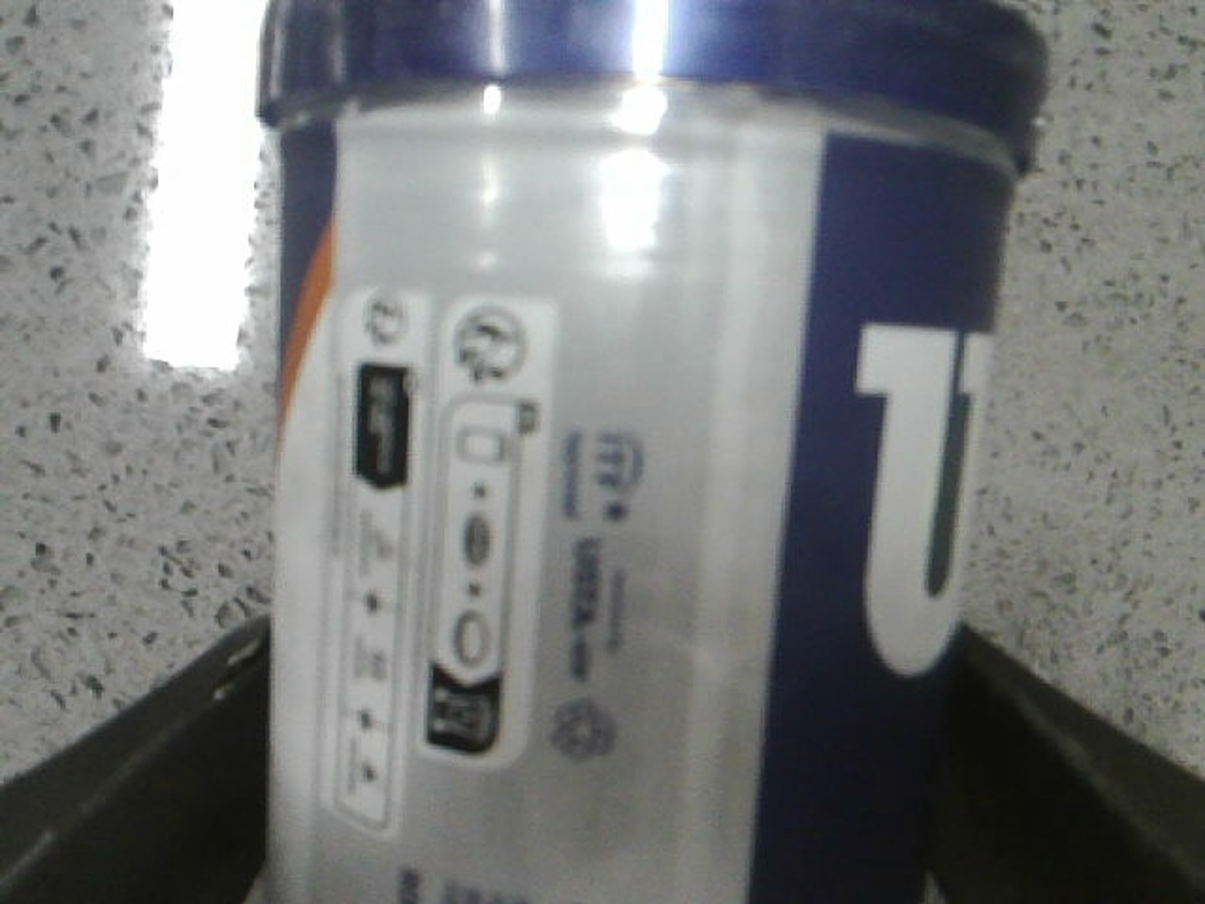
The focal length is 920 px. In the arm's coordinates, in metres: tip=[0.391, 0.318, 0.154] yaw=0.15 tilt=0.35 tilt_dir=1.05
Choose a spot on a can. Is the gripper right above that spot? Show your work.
Can: pixel (637, 272)
Spot straight below the gripper: (620, 684)
Offset right in the image: about -0.009 m
Offset up in the image: about 0.047 m
Image right, in the arm's axes = (cos(yaw), sin(yaw)) = (cos(0.15), sin(0.15)) = (0.989, 0.149)
Image up, in the arm's axes = (-sin(yaw), cos(yaw)) = (-0.149, 0.989)
Move = offset right * image right + offset up * image up = -0.009 * (0.989, 0.149) + 0.047 * (-0.149, 0.989) = (-0.016, 0.045) m
Goal = tip + move = (0.391, 0.318) + (-0.016, 0.045) = (0.375, 0.363) m
Distance to move = sqrt((-0.016)^2 + 0.045^2) = 0.048 m
Lined up (within 0.02 m)? 0.048 >= 0.02, so no
